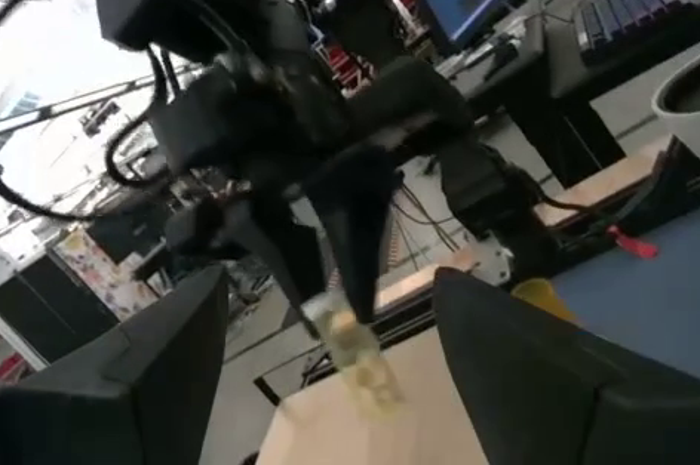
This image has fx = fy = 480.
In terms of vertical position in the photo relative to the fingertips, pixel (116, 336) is further down.
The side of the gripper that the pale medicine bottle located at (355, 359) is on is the right.
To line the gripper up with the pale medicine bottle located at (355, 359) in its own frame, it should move 0.02 meters right and 0.10 meters down.
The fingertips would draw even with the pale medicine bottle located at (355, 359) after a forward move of 0.10 meters.
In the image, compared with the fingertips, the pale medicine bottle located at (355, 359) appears lower.
